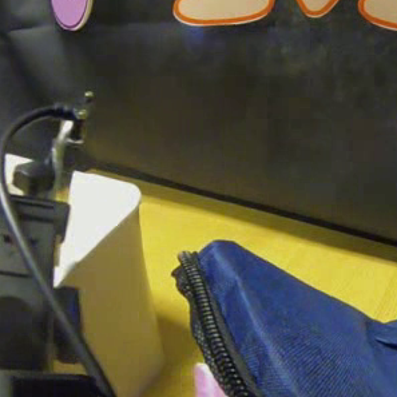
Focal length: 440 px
> the camera and the white bookshelf seen at <117, 278> more than 60 centimeters apart? Write 1 for yes and 0 for no.
0
> the camera and the spot at <347, 43> more than 70 centimeters apart? Write 1 for yes and 0 for no.
0
> the camera and the spot at <279, 84> more than 100 centimeters apart? Write 1 for yes and 0 for no.
0
